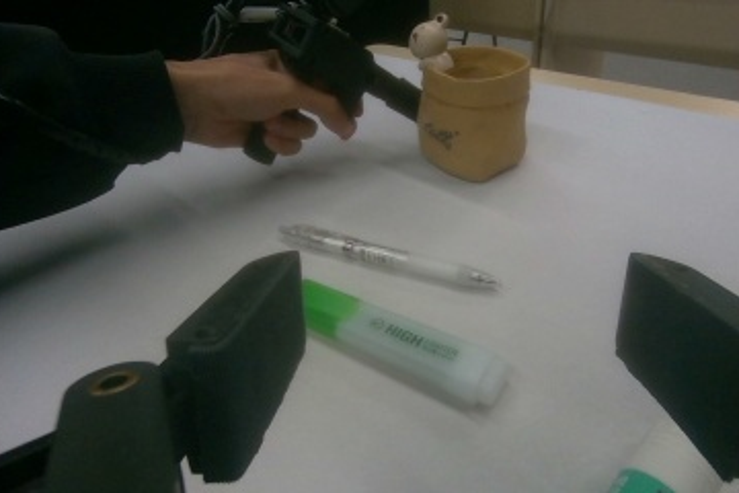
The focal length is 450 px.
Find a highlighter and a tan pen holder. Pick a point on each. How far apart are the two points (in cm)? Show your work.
Highlighter: pixel (444, 362), depth: about 19.4 cm
Tan pen holder: pixel (473, 95), depth: about 28.7 cm
Difference across the image: about 15.0 cm
Depth difference = 28.7 - 19.4 = 9.3 cm
Distance = sqrt(difference across the image^2 + depth difference^2) = sqrt(15.0^2 + 9.3^2) = 17.6 cm
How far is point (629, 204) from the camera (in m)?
0.296
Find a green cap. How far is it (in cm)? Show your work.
Pixel: (331, 307)
Opposite edges: (316, 329), (333, 287)
Span in the image = sqrt((333 - 316)^2 + (329 - 287)^2) = 45 px
Physical span: about 2.3 cm
Depth = focal length * physical span / span in the image = 450 * 2.3 / 45 = 23.0 cm
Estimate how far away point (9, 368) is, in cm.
22.7
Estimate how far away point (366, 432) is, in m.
0.187
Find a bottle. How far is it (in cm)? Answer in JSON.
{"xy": [666, 467], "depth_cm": 14.1}
